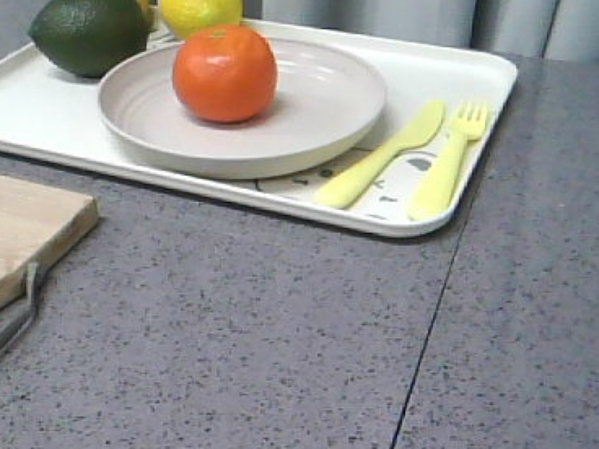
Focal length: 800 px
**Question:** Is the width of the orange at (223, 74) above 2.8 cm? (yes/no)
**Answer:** Yes

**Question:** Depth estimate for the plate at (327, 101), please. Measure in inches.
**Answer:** Approximately 23.0 in

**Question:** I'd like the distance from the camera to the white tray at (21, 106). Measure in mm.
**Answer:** Approximately 596 mm

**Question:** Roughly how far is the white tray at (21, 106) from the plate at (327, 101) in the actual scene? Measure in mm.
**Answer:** Approximately 226 mm

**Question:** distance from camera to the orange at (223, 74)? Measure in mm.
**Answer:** Approximately 525 mm

